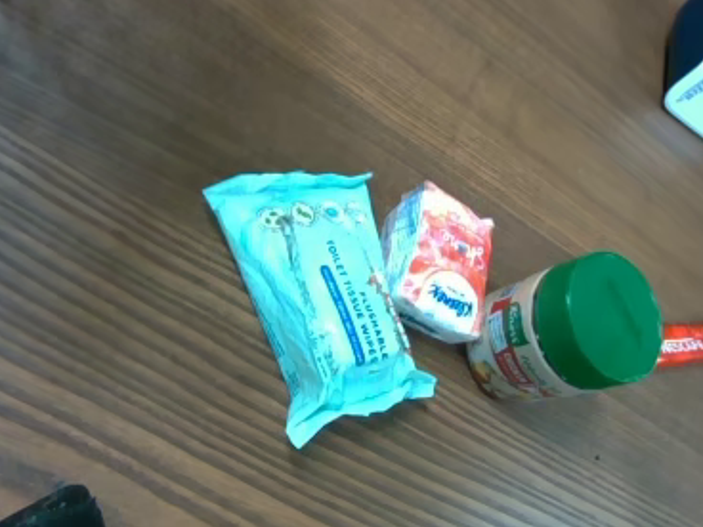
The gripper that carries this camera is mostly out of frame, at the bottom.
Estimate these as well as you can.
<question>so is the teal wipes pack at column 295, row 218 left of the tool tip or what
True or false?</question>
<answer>true</answer>
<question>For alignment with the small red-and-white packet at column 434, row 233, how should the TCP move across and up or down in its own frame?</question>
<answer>right 0.005 m; down 0.037 m</answer>
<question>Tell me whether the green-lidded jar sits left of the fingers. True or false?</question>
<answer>false</answer>
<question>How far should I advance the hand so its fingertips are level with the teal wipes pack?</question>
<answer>0.201 m</answer>
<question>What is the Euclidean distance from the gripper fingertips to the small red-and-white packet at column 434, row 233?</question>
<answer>0.233 m</answer>
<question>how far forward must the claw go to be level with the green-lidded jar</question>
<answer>0.179 m</answer>
